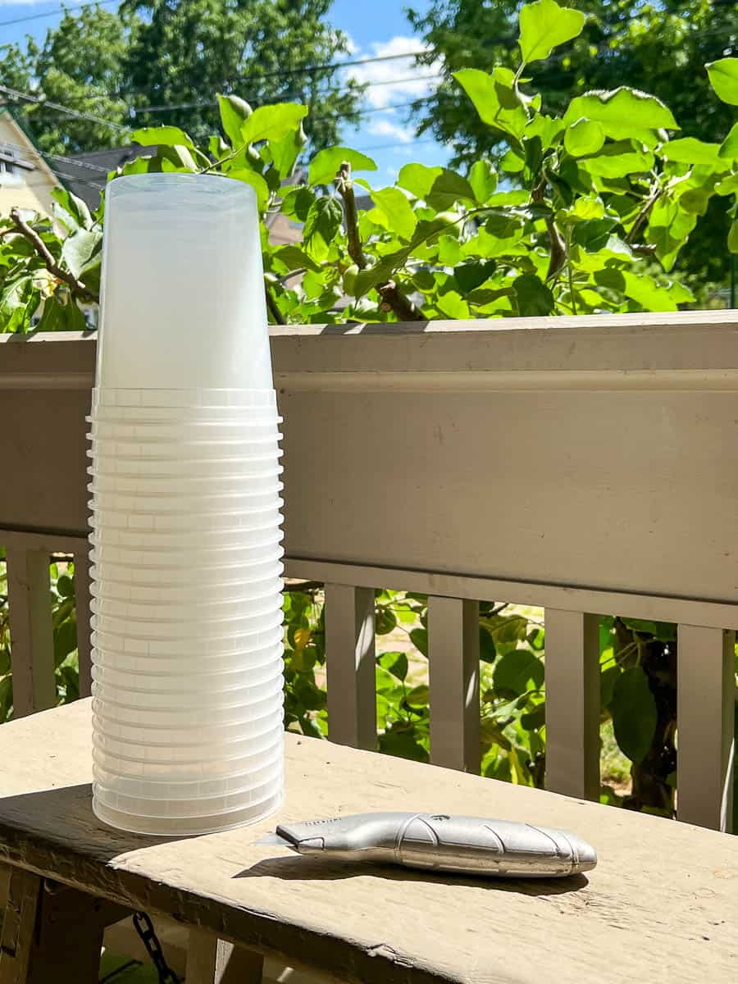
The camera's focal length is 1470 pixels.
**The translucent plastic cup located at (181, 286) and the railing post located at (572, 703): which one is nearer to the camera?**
the translucent plastic cup

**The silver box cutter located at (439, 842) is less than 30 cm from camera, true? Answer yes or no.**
no

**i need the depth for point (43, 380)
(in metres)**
approx. 1.273 m

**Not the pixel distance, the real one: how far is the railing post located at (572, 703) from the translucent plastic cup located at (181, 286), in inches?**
approx. 17.5 in

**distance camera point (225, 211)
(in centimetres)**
approx. 77.9 cm

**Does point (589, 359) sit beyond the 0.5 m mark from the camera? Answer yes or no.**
yes

